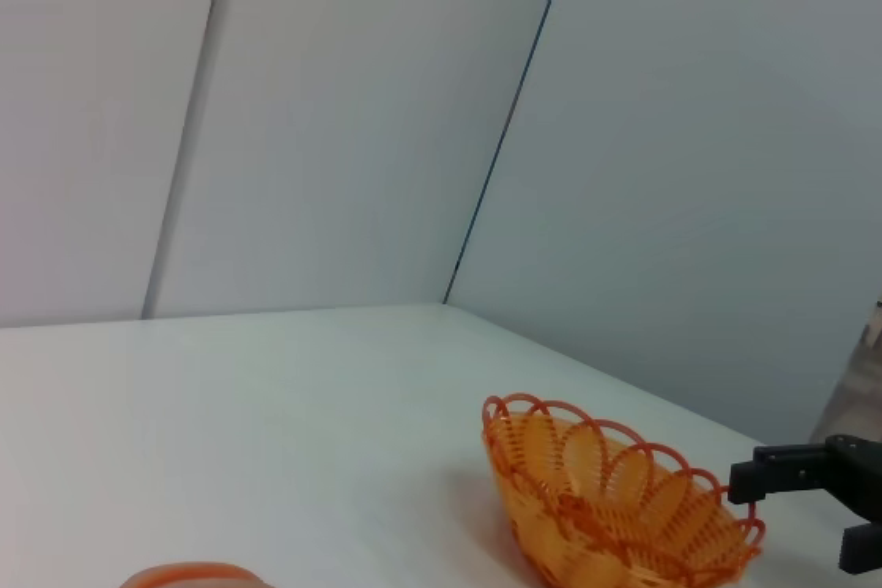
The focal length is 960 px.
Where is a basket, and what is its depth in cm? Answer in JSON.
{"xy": [662, 532], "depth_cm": 49.0}
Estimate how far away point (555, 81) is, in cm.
88.8
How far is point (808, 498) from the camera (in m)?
0.710
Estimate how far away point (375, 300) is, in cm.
84.4
